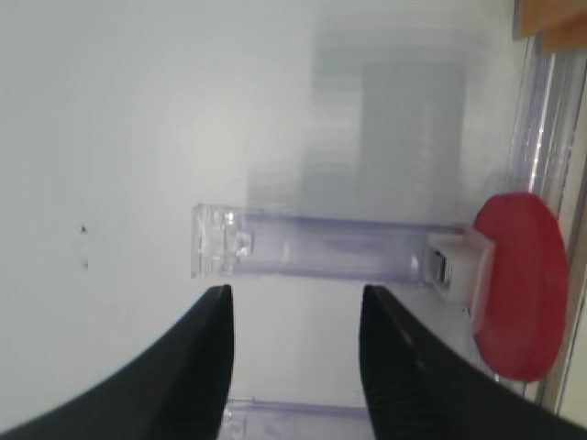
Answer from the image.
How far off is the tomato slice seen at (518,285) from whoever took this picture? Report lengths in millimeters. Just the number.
181
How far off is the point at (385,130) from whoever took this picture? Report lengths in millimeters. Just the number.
235
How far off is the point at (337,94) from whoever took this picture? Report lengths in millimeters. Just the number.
232
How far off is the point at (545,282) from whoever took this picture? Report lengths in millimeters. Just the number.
167
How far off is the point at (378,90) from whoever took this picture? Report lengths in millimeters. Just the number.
230
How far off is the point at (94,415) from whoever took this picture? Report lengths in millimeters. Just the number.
63
